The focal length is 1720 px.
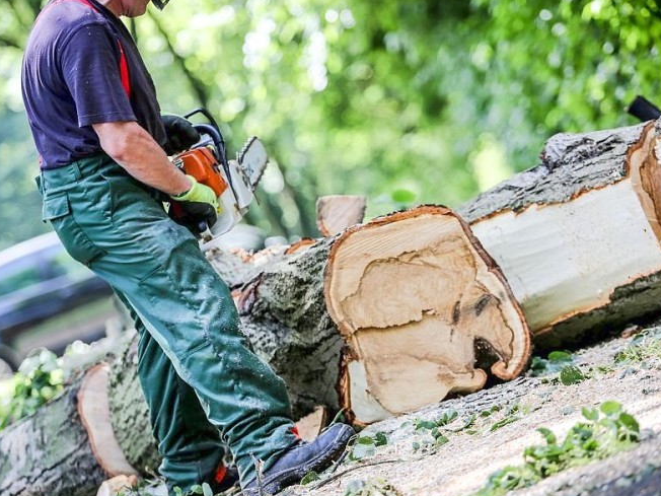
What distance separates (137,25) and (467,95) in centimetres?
672

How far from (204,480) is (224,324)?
1.11 m

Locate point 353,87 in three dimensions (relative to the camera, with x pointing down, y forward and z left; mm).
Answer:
(-2515, 27089, -358)

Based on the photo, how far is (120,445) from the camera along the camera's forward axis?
8.57m

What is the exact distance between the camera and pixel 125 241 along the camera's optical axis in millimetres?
6291

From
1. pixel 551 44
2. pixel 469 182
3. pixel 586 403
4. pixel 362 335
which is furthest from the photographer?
pixel 469 182

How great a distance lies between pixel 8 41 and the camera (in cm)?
2222

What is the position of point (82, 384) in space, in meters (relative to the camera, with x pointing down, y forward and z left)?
(0.69, 8.70, 1.25)

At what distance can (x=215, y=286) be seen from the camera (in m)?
6.38

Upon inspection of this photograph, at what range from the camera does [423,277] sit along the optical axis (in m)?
7.41

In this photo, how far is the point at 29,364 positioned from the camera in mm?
10896

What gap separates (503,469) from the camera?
471 centimetres

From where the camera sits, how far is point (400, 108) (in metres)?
30.7

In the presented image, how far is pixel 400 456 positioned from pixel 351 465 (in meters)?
0.21

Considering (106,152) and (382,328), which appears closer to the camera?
(106,152)

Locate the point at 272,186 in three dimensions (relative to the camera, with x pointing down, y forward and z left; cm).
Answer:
(-145, 4046, 137)

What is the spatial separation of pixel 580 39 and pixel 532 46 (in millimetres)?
1565

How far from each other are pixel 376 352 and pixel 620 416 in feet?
9.26

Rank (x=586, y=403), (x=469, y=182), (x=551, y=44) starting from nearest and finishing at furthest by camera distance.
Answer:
(x=586, y=403), (x=551, y=44), (x=469, y=182)

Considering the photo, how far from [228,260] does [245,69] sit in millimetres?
15388

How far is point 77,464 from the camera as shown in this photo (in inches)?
330

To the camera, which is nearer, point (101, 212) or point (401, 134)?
point (101, 212)

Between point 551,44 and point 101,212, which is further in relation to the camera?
point 551,44
